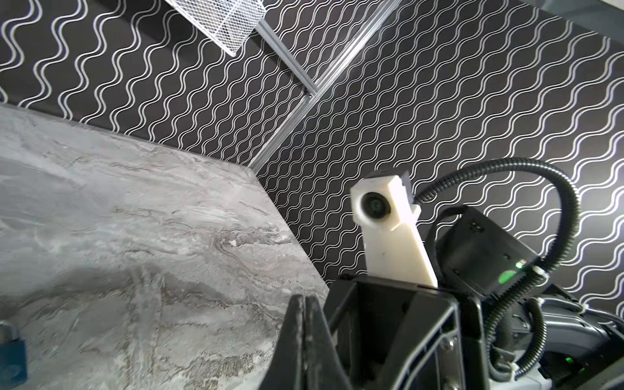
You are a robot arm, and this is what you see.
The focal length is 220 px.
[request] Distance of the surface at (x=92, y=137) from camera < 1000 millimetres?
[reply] Yes
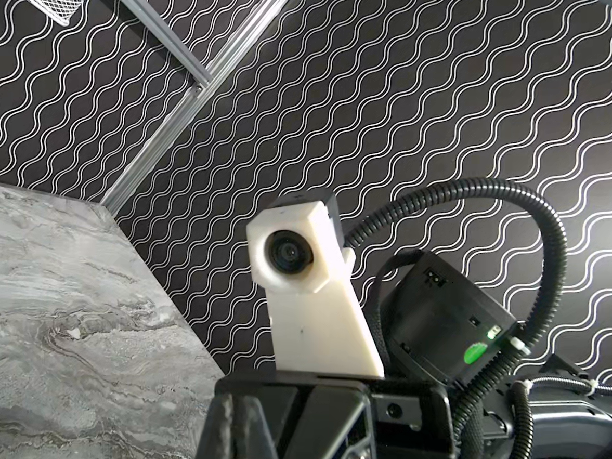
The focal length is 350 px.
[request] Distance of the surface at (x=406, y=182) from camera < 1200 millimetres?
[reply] Yes
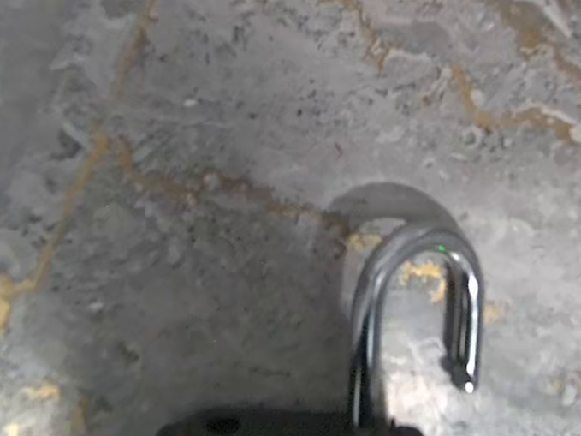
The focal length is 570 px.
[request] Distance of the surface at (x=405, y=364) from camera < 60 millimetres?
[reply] No
